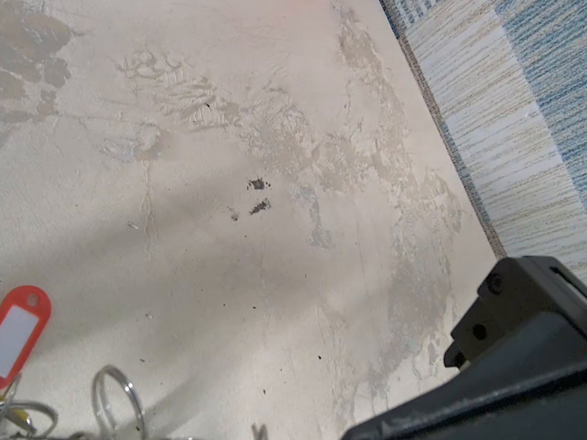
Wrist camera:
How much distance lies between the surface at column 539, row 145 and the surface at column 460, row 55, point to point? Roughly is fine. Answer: 16 centimetres
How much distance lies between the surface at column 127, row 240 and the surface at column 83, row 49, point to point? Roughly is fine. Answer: 12 centimetres
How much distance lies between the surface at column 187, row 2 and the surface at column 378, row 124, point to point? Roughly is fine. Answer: 24 centimetres
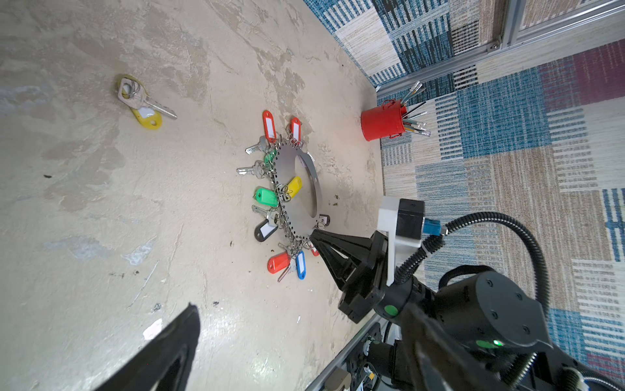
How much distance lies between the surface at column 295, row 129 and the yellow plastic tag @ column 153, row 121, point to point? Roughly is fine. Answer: 23 centimetres
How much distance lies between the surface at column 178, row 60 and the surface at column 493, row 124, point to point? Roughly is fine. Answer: 84 centimetres
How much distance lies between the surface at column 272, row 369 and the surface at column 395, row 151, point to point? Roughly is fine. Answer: 77 centimetres
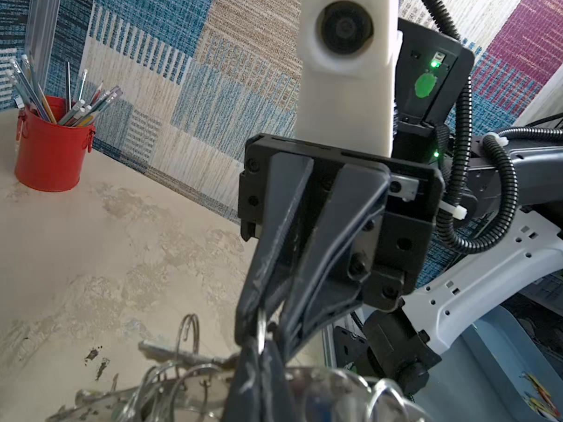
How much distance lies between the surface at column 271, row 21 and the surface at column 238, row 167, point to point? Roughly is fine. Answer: 29 centimetres
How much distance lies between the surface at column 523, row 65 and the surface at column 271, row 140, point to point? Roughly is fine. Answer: 63 centimetres
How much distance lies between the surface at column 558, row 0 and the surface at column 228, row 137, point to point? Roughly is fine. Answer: 62 centimetres
